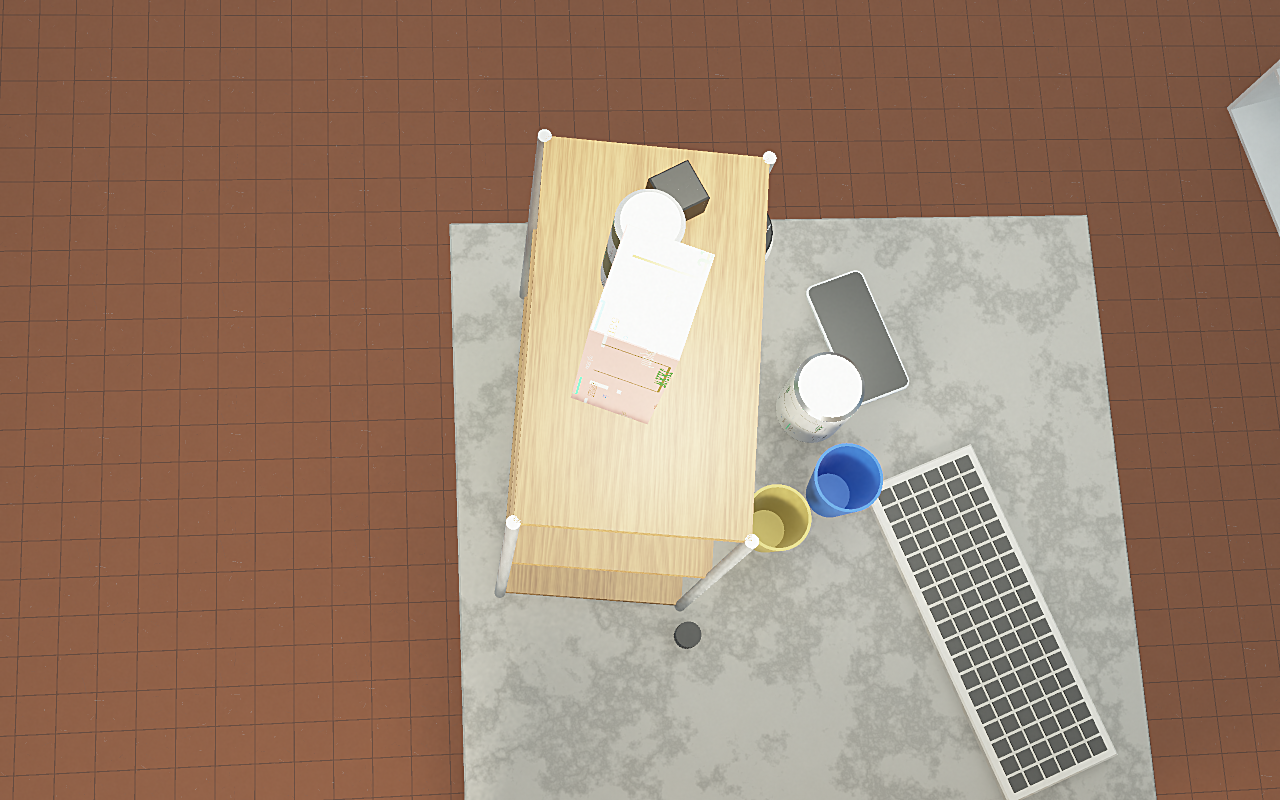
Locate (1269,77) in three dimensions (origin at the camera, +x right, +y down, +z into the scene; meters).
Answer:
(1.061, -0.543, 2.811)

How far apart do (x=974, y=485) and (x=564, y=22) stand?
138.2cm

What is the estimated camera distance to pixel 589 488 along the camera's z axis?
1309mm

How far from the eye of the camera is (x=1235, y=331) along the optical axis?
2847 mm

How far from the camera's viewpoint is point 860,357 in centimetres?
181.9

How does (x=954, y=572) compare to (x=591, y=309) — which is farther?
(x=954, y=572)

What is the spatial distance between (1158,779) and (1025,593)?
1056 millimetres

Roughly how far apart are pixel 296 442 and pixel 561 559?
4.001ft

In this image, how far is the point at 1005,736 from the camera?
68.20 inches

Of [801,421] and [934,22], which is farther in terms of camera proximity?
[934,22]

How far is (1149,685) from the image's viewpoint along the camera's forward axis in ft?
8.814

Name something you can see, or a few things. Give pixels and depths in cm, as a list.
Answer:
- cube [682, 188]: 133.7 cm
- cap [687, 635]: 171.8 cm

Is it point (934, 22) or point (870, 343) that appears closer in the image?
point (870, 343)

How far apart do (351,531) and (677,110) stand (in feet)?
2.940

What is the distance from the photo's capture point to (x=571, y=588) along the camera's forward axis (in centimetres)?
172.4

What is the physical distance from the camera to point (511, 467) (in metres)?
1.748

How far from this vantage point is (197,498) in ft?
8.522

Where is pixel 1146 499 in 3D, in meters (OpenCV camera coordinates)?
(0.838, 0.165, 2.760)
